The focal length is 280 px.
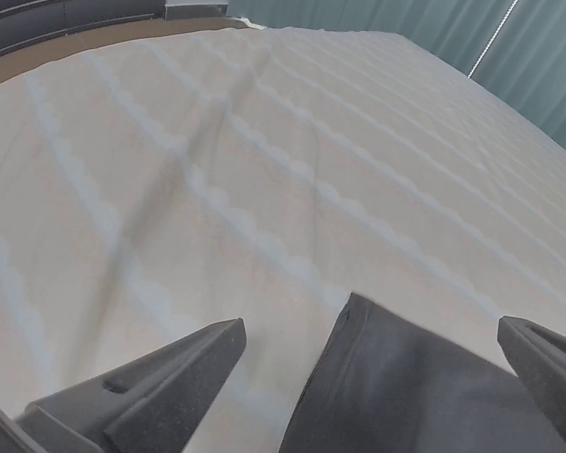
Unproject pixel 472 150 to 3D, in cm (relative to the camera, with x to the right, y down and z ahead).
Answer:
(29.2, -11.6, 35.3)

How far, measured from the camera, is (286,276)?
180 mm

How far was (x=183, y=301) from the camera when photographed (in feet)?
0.52

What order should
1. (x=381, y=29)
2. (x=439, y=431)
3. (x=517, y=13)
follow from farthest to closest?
(x=381, y=29)
(x=517, y=13)
(x=439, y=431)

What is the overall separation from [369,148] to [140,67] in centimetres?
28.1

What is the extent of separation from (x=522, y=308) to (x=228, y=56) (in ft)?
1.50

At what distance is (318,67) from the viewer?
0.39 metres

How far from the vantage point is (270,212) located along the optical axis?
208 mm

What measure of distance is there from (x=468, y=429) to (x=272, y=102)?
344 millimetres

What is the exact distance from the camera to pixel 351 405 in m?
0.14

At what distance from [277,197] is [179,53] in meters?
0.26

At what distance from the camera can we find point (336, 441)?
123 mm

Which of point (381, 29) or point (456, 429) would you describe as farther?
point (381, 29)

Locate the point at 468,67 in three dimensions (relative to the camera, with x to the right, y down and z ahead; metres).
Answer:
(0.769, -0.691, 0.885)

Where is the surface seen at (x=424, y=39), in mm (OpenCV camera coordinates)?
(591, -845, 950)

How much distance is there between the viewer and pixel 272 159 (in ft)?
0.79

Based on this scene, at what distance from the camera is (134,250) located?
17.0 centimetres

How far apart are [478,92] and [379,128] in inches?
24.65

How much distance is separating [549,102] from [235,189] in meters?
1.29

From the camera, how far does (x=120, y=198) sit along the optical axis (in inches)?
7.42

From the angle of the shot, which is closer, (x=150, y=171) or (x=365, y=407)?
(x=365, y=407)

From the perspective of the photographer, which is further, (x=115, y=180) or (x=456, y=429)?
(x=115, y=180)

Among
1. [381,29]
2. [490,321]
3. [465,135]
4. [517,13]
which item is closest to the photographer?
[490,321]
